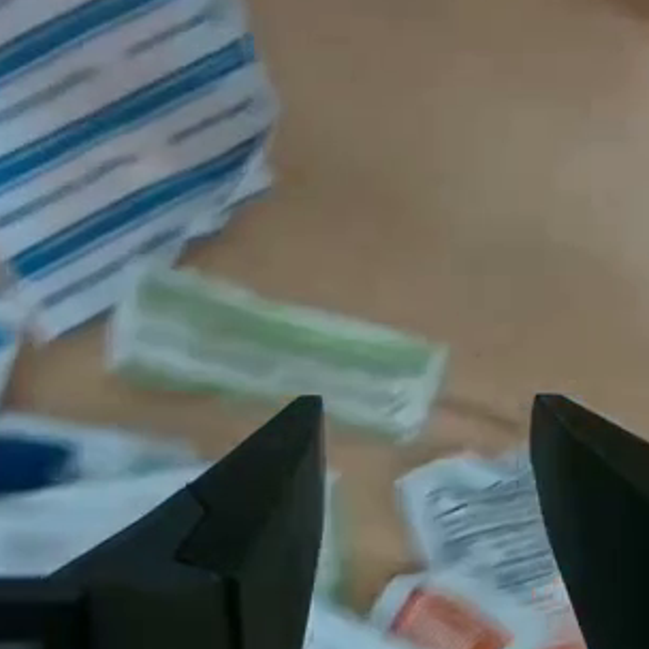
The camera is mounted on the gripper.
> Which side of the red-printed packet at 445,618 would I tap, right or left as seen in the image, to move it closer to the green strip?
Right
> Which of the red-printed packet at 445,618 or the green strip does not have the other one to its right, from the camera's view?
The red-printed packet
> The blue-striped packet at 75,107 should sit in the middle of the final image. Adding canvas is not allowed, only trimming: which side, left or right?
Right
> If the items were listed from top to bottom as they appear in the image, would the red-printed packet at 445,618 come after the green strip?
Yes
